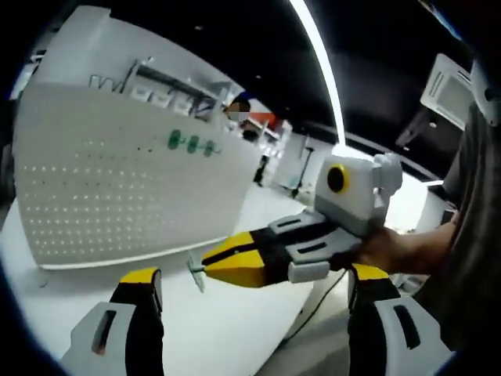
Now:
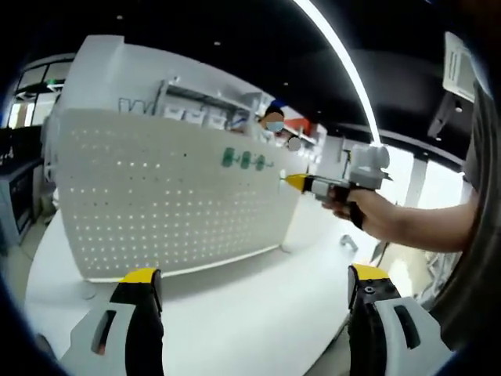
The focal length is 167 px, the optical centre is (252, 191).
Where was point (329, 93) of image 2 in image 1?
[300, 91]
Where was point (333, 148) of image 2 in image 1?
[296, 145]
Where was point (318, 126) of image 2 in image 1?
[284, 122]
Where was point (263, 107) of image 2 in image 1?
[230, 97]
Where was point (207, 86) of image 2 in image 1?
[178, 70]
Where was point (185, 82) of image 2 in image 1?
[158, 64]
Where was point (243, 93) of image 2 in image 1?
[214, 81]
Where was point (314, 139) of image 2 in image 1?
[278, 134]
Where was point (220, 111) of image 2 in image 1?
[187, 97]
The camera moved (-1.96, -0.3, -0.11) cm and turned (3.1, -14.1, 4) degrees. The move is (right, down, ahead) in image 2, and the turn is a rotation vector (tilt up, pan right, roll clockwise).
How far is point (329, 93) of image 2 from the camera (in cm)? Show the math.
Same point in image 1: (300, 91)
Lens distortion: too large to triangulate
Depth by eye ≈ 285.1 cm
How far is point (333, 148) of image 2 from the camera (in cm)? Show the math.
Same point in image 1: (296, 145)
Lens distortion: too large to triangulate
Depth by eye ≈ 500.6 cm
